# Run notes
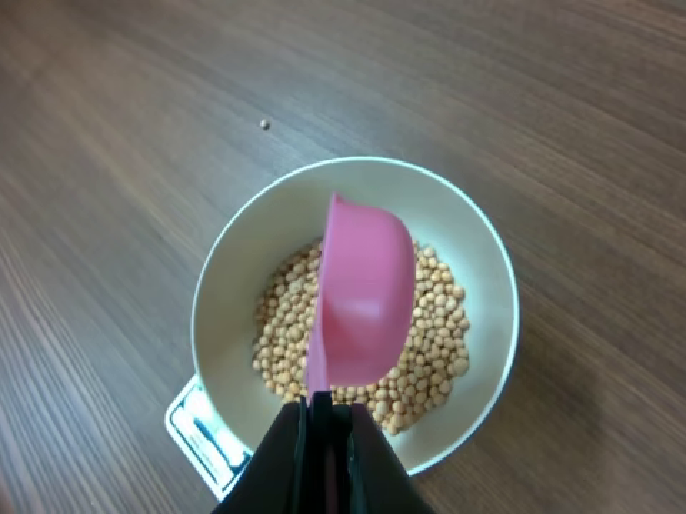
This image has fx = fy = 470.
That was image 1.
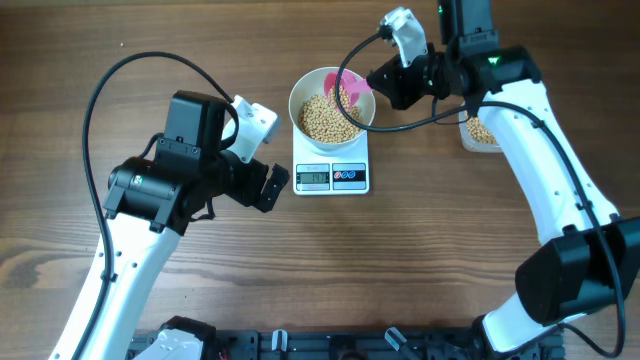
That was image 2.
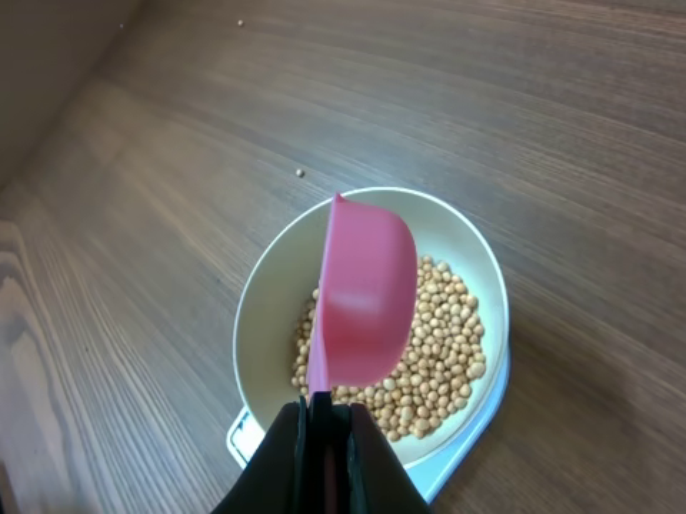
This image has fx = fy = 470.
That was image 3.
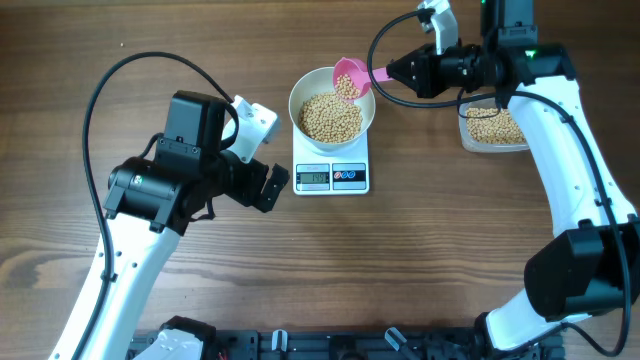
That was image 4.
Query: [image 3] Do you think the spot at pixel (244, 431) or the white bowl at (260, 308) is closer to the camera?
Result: the white bowl at (260, 308)
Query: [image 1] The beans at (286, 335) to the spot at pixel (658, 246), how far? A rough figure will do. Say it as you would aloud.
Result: two hundred forty millimetres
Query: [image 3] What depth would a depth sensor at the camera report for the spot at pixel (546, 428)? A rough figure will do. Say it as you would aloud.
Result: two hundred ninety-one millimetres
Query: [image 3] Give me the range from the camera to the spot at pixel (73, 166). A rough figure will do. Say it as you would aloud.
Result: six hundred ninety-five millimetres
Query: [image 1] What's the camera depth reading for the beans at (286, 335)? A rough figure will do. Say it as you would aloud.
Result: two hundred eighty-three millimetres
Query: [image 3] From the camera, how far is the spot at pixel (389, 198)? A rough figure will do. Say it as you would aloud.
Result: two hundred ninety millimetres
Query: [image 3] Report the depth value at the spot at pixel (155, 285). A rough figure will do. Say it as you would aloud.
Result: five hundred seven millimetres
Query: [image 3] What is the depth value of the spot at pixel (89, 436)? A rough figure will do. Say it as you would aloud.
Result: four hundred sixty-nine millimetres
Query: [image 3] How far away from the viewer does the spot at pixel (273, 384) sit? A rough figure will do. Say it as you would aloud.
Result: two hundred ninety-eight millimetres
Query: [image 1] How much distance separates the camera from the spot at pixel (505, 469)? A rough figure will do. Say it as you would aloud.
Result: two hundred eighty millimetres
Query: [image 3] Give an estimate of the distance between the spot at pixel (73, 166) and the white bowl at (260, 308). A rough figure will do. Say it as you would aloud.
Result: five hundred fifty-three millimetres
